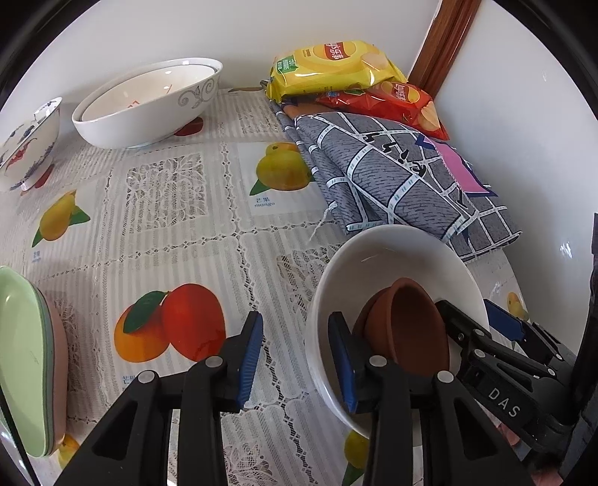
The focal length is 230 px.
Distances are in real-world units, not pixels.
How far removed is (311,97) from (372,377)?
34.6 centimetres

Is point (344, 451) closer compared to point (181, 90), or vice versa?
point (344, 451)

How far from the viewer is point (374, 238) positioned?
0.12m

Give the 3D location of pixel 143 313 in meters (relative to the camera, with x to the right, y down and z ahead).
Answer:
(-0.103, 0.036, 0.129)

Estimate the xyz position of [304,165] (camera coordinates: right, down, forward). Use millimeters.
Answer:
(9, -94, 215)

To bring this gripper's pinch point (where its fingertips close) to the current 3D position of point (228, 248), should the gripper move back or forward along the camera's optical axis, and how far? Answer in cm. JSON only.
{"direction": "forward", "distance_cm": 3.2}

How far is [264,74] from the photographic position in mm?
303

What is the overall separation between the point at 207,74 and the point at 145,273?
257mm

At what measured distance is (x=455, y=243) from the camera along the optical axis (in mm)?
188

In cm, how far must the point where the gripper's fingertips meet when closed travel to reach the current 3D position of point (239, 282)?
4.8

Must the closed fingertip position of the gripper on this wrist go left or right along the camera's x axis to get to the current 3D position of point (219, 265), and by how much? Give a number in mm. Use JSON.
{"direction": "left", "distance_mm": 53}

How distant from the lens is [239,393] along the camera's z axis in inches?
2.63

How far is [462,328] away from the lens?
111mm

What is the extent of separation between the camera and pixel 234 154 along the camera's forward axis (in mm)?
205

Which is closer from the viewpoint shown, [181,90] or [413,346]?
[413,346]

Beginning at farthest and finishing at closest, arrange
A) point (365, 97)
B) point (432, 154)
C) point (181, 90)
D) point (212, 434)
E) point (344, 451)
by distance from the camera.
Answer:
point (365, 97)
point (432, 154)
point (181, 90)
point (344, 451)
point (212, 434)

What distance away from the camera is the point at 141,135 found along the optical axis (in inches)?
6.48

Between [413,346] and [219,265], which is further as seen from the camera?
[219,265]

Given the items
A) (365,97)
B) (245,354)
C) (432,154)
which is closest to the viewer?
(245,354)

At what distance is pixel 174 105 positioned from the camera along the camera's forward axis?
15.5cm

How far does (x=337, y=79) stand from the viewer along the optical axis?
0.728 feet

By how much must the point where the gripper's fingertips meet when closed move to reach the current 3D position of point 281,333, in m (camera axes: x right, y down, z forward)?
(-0.009, 0.012, 0.012)

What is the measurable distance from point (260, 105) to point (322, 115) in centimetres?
13.9

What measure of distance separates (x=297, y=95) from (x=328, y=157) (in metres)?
0.16

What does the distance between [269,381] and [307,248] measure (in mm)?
99

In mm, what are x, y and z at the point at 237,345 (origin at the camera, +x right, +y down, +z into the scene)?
(-24, 35, 89)

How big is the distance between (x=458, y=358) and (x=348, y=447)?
0.09 metres
